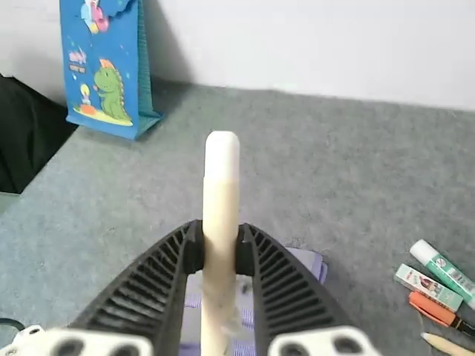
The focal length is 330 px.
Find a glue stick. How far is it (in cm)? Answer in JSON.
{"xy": [442, 271], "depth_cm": 33.1}
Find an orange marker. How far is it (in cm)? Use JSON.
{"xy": [438, 311], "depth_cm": 31.7}
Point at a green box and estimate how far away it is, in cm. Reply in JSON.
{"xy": [424, 285], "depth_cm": 32.9}
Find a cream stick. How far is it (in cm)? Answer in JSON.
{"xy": [220, 185], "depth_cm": 12.2}
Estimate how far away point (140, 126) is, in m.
0.642
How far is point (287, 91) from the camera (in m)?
0.579
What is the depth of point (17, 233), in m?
0.569
